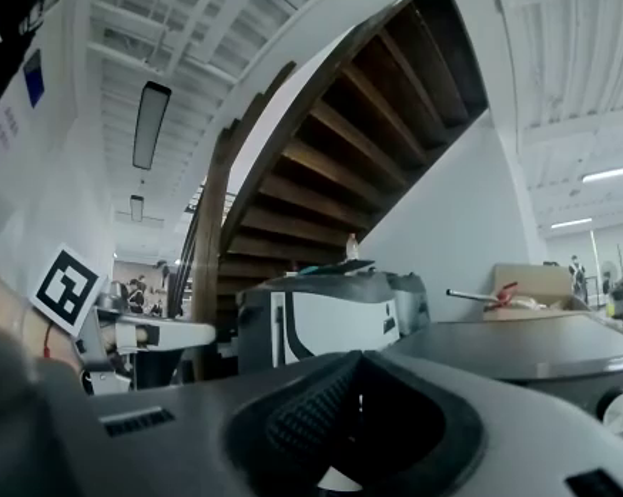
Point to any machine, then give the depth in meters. (548,358), 0.21 meters
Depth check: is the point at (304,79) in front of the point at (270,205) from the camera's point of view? Yes
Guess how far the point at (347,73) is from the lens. It's about 0.96 meters away.
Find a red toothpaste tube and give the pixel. I don't see a red toothpaste tube.
